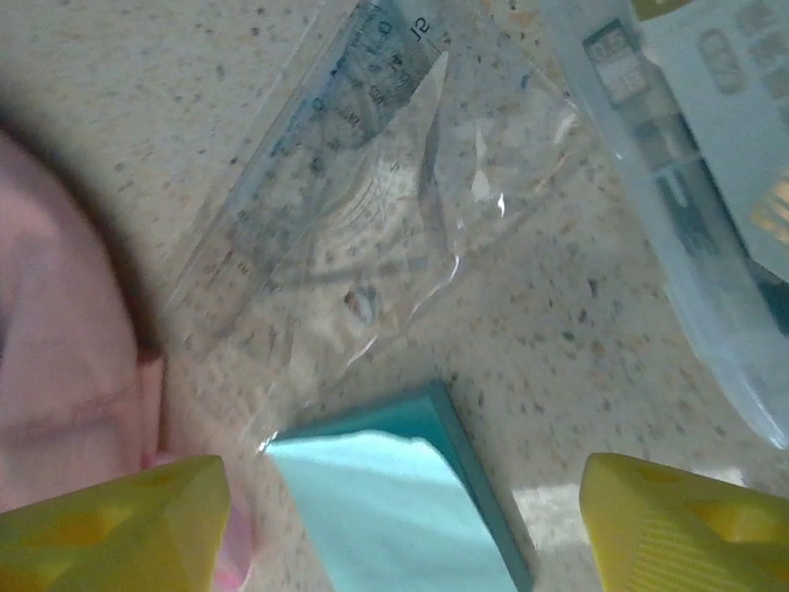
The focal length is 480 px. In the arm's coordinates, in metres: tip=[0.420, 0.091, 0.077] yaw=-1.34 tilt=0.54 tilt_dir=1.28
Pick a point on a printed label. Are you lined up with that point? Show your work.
Printed label: at (727, 123)
Where the gripper would land: (497, 376)
Offset right in the picture ≈ 0.052 m
Offset up in the picture ≈ 0.070 m
Picture right, in the arm's axes = (cos(yaw), sin(yaw)) = (cos(-1.34), sin(-1.34)) = (0.229, -0.973)
Picture up, in the arm's axes = (-sin(yaw), cos(yaw)) = (0.973, 0.229)
Move = offset right · picture right + offset up · picture up = 0.052 · (0.229, -0.973) + 0.070 · (0.973, 0.229) = (0.080, -0.035) m
Target = tip + move = (0.420, 0.091) + (0.080, -0.035) = (0.500, 0.056) m
Length of the move = √(0.080² + (-0.035)²) = 0.087 m
Lined up (within 0.02 m)? 0.087 ≥ 0.02, so no
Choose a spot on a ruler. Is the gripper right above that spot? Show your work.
Ruler: at (333, 210)
Where the gripper would land: (497, 376)
Offset right in the picture ≈ -0.056 m
Offset up in the picture ≈ 0.050 m
Picture right, in the arm's axes = (cos(yaw), sin(yaw)) = (cos(-1.34), sin(-1.34)) = (0.229, -0.973)
Picture up, in the arm's axes = (-sin(yaw), cos(yaw)) = (0.973, 0.229)
Move = offset right · picture right + offset up · picture up = -0.056 · (0.229, -0.973) + 0.050 · (0.973, 0.229) = (0.036, 0.066) m
Target = tip + move = (0.420, 0.091) + (0.036, 0.066) = (0.456, 0.157) m
Length of the move = √(0.036² + 0.066²) = 0.075 m
Lined up (within 0.02 m)? 0.075 ≥ 0.02, so no
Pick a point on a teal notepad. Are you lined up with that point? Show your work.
Teal notepad: at (395, 506)
Where the gripper would land: (497, 376)
Offset right in the picture ≈ -0.031 m
Offset up in the picture ≈ -0.048 m
Picture right, in the arm's axes = (cos(yaw), sin(yaw)) = (cos(-1.34), sin(-1.34)) = (0.229, -0.973)
Picture up, in the arm's axes = (-sin(yaw), cos(yaw)) = (0.973, 0.229)
Move = offset right · picture right + offset up · picture up = -0.031 · (0.229, -0.973) + (-0.048) · (0.973, 0.229) = (-0.054, 0.019) m
Target = tip + move = (0.420, 0.091) + (-0.054, 0.019) = (0.366, 0.110) m
Length of the move = √((-0.054)² + 0.019²) = 0.057 m
Lined up (within 0.02 m)? 0.057 ≥ 0.02, so no
